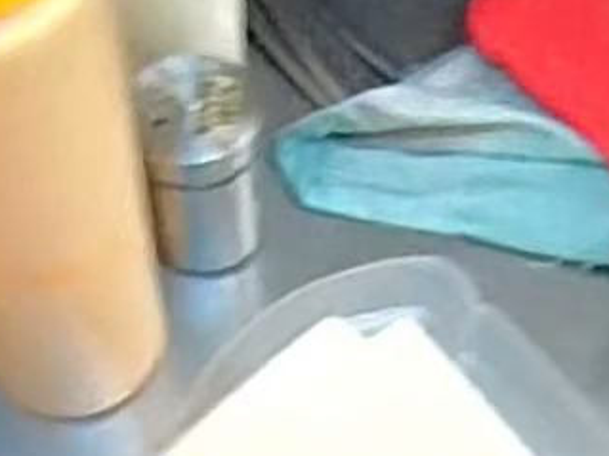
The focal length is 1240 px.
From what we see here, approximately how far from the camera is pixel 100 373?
0.45 meters

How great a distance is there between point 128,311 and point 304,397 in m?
0.07

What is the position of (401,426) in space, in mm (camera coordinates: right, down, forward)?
(32, 66, 424)

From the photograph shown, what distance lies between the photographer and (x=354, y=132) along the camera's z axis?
1.622ft

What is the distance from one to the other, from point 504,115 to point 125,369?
0.18m

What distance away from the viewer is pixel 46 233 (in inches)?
15.21

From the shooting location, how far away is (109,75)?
343 millimetres

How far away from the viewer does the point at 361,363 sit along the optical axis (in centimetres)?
43.2

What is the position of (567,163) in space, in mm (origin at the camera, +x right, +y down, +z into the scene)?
(103, -26, 497)

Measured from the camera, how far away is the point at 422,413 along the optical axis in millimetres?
427

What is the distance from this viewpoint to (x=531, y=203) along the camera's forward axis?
50.0 centimetres

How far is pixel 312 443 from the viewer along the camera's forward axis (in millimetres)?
416

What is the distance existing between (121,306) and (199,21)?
0.11 metres

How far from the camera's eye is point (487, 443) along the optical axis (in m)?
0.43

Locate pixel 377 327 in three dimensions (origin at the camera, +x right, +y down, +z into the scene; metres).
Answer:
(0.025, 0.034, 0.440)
